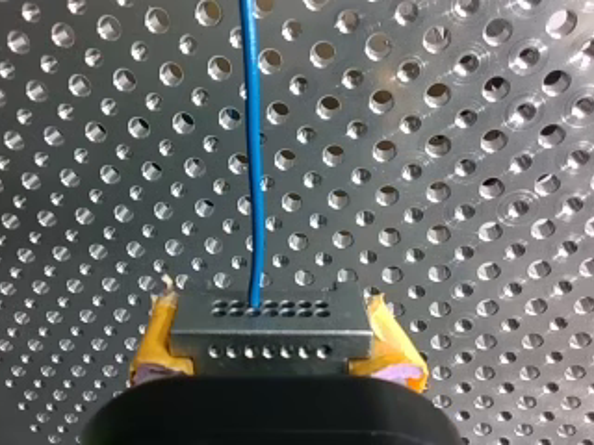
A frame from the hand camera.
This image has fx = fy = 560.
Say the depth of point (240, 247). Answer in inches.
10.1
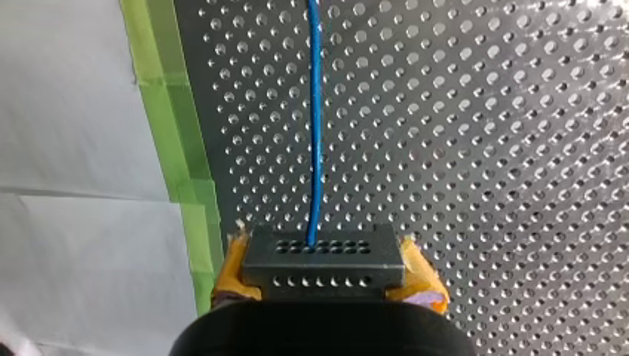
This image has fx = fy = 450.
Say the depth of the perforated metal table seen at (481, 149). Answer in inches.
14.6
